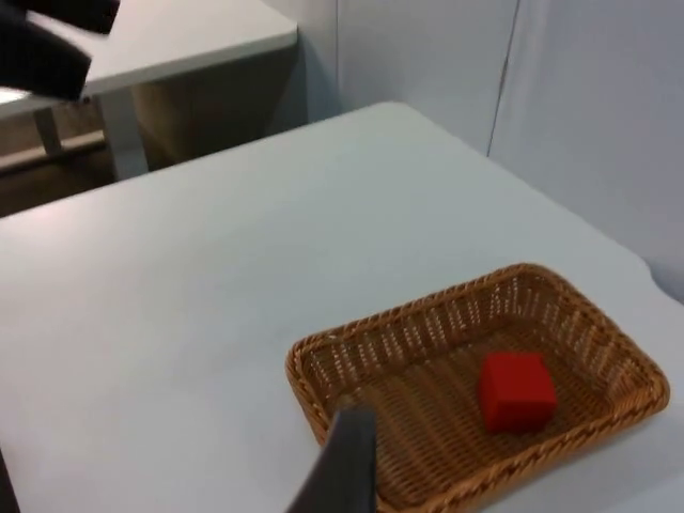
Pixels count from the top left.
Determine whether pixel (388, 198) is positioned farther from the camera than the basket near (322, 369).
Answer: yes
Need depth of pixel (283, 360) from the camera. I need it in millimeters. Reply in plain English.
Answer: The distance between the lens and pixel (283, 360) is 643 millimeters.
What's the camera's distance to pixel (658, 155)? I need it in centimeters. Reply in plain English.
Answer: Pixel (658, 155) appears at a camera distance of 70.8 centimeters.
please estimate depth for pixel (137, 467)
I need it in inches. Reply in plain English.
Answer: From the lens, pixel (137, 467) is about 21.7 inches away.
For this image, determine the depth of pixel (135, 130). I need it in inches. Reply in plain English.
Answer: The z-distance from the camera to pixel (135, 130) is 48.8 inches.
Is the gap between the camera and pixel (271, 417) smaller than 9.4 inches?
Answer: no
